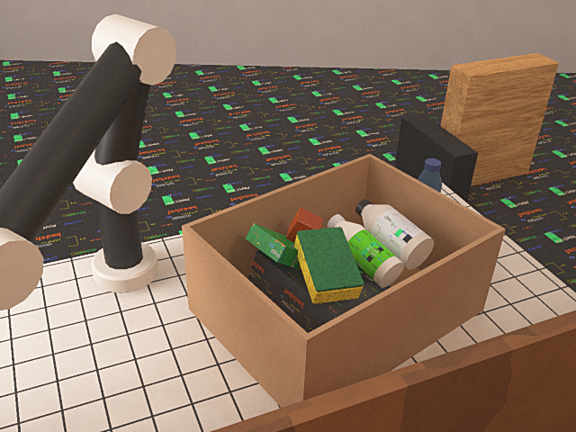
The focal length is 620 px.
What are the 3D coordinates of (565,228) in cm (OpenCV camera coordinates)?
(110.0, 4.8, 246.5)

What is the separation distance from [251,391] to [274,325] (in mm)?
150

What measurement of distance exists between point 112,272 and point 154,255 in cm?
8.1

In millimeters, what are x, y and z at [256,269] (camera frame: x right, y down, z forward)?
(-51, 85, 992)

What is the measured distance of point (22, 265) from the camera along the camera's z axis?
27.41 inches

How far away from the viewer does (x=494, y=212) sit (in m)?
2.54

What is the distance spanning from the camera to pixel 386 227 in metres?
1.01

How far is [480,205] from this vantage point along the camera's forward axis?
258.5cm

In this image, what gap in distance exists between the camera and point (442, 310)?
3.146ft

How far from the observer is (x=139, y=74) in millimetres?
907

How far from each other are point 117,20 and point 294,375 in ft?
1.89

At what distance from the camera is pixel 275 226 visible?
1.07m

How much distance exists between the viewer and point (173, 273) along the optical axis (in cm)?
112.1

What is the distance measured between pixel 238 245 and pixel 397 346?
0.31 meters

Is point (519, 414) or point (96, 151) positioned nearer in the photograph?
point (519, 414)

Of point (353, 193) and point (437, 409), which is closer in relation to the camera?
point (437, 409)

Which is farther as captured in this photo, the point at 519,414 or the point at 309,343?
the point at 309,343
